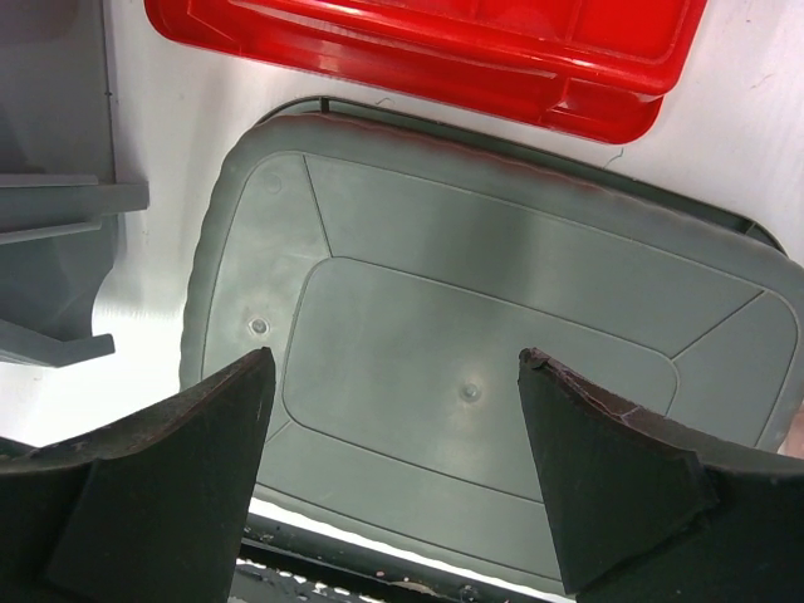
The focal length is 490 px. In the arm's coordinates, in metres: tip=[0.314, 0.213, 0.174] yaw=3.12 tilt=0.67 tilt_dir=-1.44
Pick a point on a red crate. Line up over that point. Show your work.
Red crate: pixel (584, 68)
Going straight down, the gripper lands at: (421, 292)
Offset right in the picture: about 0.068 m
Offset up in the picture: about 0.099 m
Picture right, in the arm's axes = (cos(yaw), sin(yaw)) = (cos(3.12), sin(3.12)) = (-1.000, 0.022)
Picture up, in the arm's axes = (-sin(yaw), cos(yaw)) = (-0.022, -1.000)
Move = offset right * picture right + offset up * picture up = 0.068 * (-1.000, 0.022) + 0.099 * (-0.022, -1.000) = (-0.070, -0.098) m
Goal = tip + move = (0.314, 0.213) + (-0.070, -0.098) = (0.244, 0.115) m
Distance to move = sqrt((-0.070)^2 + (-0.098)^2) = 0.120 m
Already lined up (within 0.02 m)? 0.120 >= 0.02, so no
